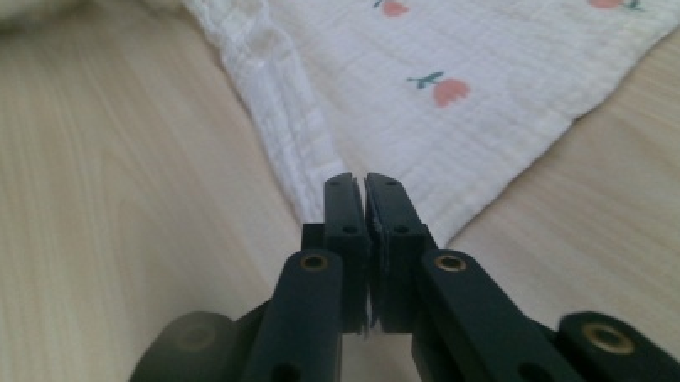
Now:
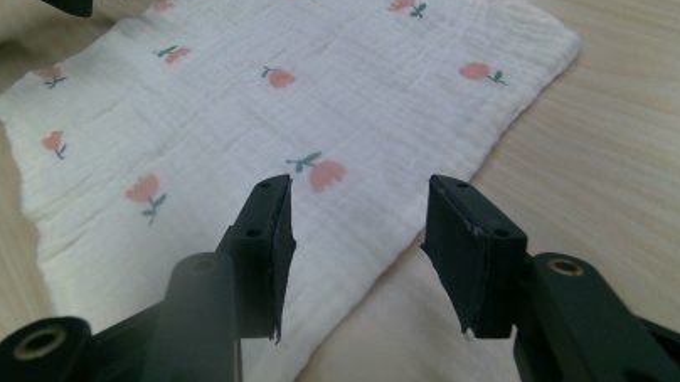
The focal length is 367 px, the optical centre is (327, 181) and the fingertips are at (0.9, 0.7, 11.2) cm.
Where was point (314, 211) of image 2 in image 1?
[438, 123]
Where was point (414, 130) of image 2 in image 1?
[540, 54]
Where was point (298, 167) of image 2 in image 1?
[420, 84]
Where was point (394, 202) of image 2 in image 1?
[524, 116]
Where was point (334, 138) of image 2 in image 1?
[454, 61]
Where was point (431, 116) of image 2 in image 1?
[559, 42]
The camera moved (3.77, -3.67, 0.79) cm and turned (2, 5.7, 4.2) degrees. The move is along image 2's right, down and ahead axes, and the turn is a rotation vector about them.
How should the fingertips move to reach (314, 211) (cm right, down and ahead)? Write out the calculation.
In image 1: (438, 123)
Lens distortion: small
Without the rotation = (438, 123) rotated by (-2, -5.7, -4.2) degrees = (395, 131)
Disparity in x = 395 - 314 = 81 px
Pixels from centre = 395 - 327 = 68 px
Depth = (focal length * move right - pixels from centre * move ahead) / disparity = (367 * 3.77 - 68 * 0.79) / 81 = (1383.59 - 53.72) / 81 = 1329.87 / 81 = 16.4 cm
Right of the camera = (x - centre x) * depth / focal length = (314 - 327) * 16.4 / 367 = -0.6 cm
Down from the camera = (y - centre y) * depth / focal length = (211 - 181) * 16.4 / 367 = 1.3 cm
Offset = (right, down, depth) - fingertips = (-0.6, 1.3, 16.4) - (0.9, 0.7, 11.2) = (-1.5, 0.6, 5.2) cm
Between the fingers? no
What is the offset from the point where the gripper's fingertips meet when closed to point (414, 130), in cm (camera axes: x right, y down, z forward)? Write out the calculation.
In image 1: (540, 54)
Lens distortion: small
Without the rotation = (540, 54) rotated by (-2, -5.7, -4.2) degrees = (483, 61)
Disparity in x = 483 - 414 = 69 px
Pixels from centre = 483 - 327 = 156 px
Depth = (focal length * move right - pixels from centre * move ahead) / disparity = (367 * 3.77 - 156 * 0.79) / 69 = (1383.59 - 123.24) / 69 = 1260.35 / 69 = 18.3 cm
Right of the camera = (x - centre x) * depth / focal length = (414 - 327) * 18.3 / 367 = 4.3 cm
Down from the camera = (y - centre y) * depth / focal length = (130 - 181) * 18.3 / 367 = -2.5 cm
Offset = (right, down, depth) - fingertips = (4.3, -2.5, 18.3) - (0.9, 0.7, 11.2) = (3.4, -3.2, 7.1) cm
Between the fingers? no
